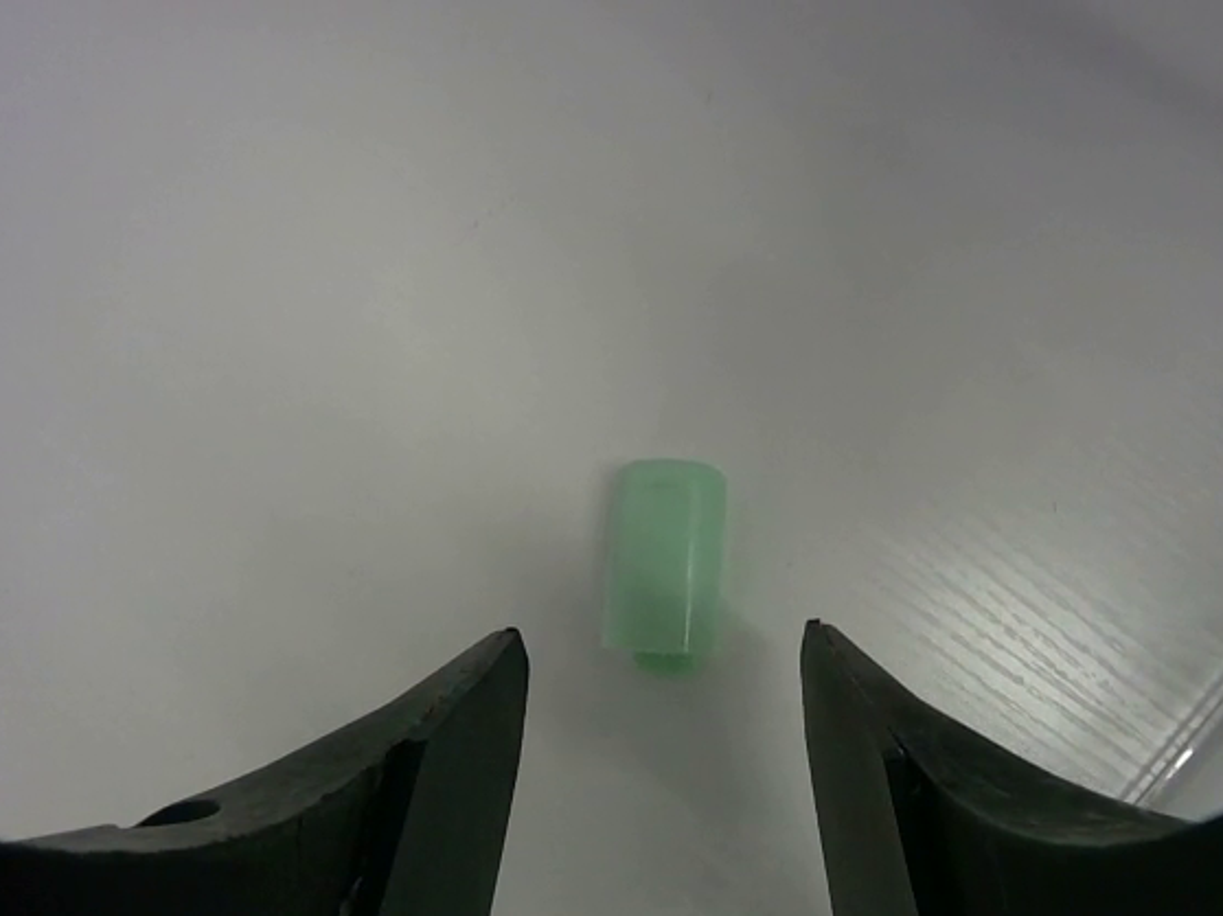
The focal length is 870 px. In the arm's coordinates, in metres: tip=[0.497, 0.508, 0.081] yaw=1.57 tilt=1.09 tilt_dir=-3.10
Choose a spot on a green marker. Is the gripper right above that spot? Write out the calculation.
Green marker: at (671, 502)
Going straight down, the gripper lands at: (681, 656)
Offset right in the picture ≈ -0.002 m
Offset up in the picture ≈ 0.033 m
Picture right, in the arm's axes = (cos(yaw), sin(yaw)) = (cos(1.57), sin(1.57)) = (0.001, 1.000)
Picture up, in the arm's axes = (-sin(yaw), cos(yaw)) = (-1.000, 0.001)
Move = offset right · picture right + offset up · picture up = -0.002 · (0.001, 1.000) + 0.033 · (-1.000, 0.001) = (-0.033, -0.002) m
Goal = tip + move = (0.497, 0.508) + (-0.033, -0.002) = (0.464, 0.506) m
Distance to move = √((-0.033)² + (-0.002)²) = 0.033 m
Lined up (within 0.02 m)? 0.033 ≥ 0.02, so no
